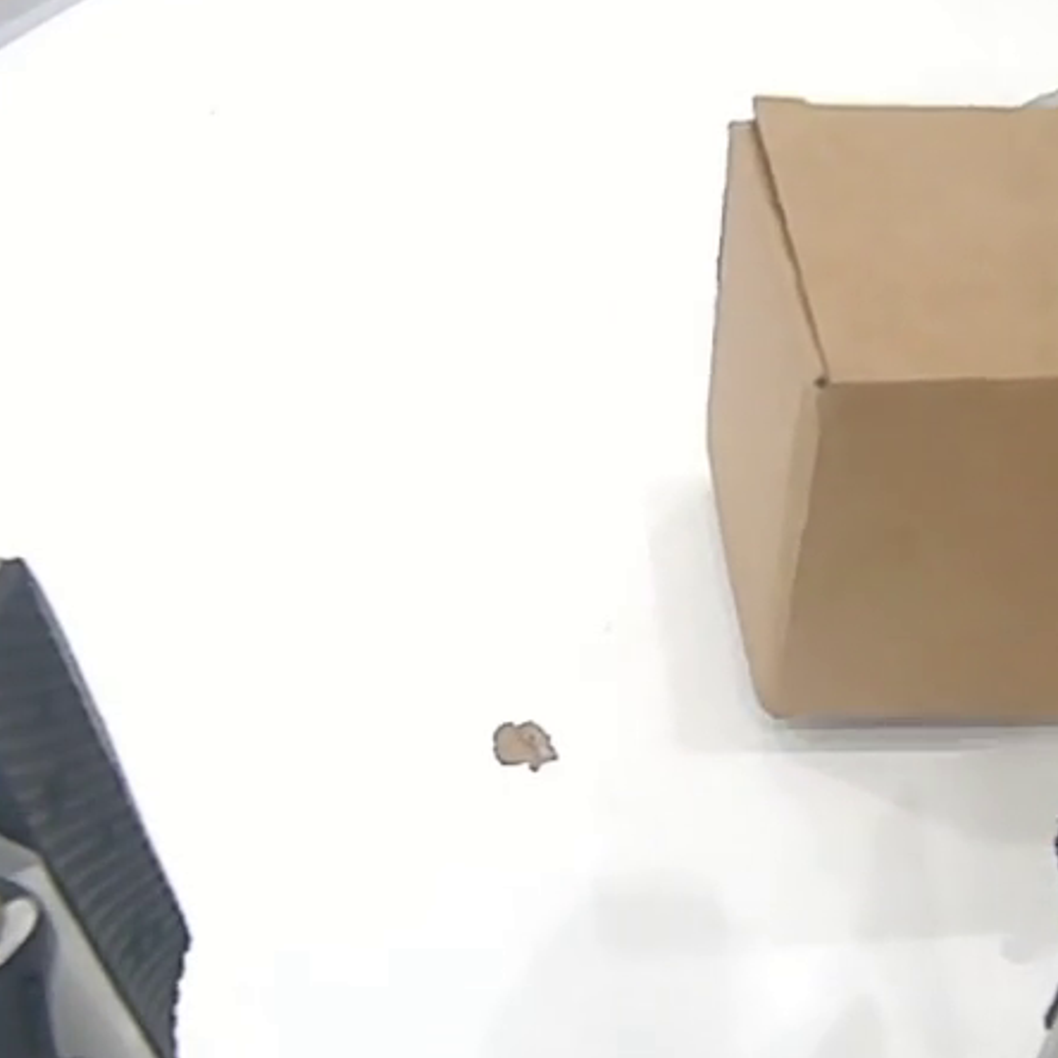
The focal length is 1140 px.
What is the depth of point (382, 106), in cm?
42.3
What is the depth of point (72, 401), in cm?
31.0
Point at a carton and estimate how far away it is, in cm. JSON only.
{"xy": [999, 415], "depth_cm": 16.3}
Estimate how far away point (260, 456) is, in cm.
29.1
